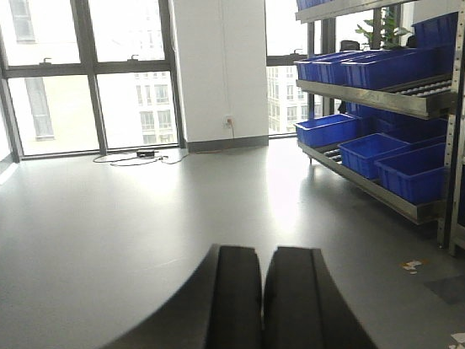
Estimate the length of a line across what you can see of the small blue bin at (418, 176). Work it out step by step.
True size ≈ 33.6 cm
Endpoints: (383, 186), (443, 170)
Size in pixels = sqrt((443 - 383)^2 + (186 - 170)^2) = 62 px
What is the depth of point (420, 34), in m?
2.628
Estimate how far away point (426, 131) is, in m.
2.868
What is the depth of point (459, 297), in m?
1.640
